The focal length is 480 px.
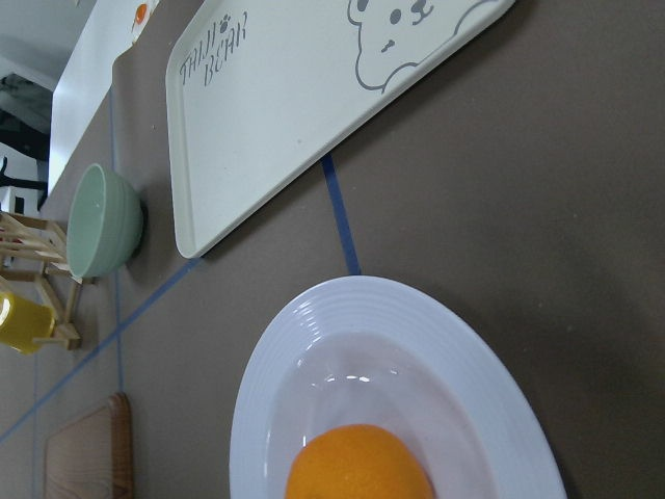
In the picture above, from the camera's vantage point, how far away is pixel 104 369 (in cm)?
60.9

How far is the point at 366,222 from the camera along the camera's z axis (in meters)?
0.307

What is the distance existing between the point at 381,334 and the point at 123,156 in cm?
56.0

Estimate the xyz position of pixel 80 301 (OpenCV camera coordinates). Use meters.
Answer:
(-0.378, 0.081, 0.719)

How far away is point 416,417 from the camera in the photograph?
0.247 m

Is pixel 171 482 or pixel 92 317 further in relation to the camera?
pixel 92 317

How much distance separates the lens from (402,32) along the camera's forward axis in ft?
1.000

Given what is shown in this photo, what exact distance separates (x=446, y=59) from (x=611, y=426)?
206 mm

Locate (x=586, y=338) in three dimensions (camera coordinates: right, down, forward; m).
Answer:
(0.107, 0.038, 0.202)

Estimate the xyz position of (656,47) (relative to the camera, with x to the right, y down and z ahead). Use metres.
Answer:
(0.135, -0.084, 0.199)

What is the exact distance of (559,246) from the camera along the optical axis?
21.6cm

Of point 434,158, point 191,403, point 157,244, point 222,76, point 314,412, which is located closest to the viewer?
point 434,158

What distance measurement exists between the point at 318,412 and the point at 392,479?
0.272 ft

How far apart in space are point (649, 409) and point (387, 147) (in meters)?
0.195

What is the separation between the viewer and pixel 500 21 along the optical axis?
0.256 m

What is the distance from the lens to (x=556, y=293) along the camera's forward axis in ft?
0.703

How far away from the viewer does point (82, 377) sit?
2.194 feet

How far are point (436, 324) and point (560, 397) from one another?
0.197 feet

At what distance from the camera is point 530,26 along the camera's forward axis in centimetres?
24.3

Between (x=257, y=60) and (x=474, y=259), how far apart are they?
0.293 m

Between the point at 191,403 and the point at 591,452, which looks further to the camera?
the point at 191,403

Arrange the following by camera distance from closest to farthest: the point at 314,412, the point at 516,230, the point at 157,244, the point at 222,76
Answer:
the point at 516,230, the point at 314,412, the point at 222,76, the point at 157,244

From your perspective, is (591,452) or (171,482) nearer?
(591,452)
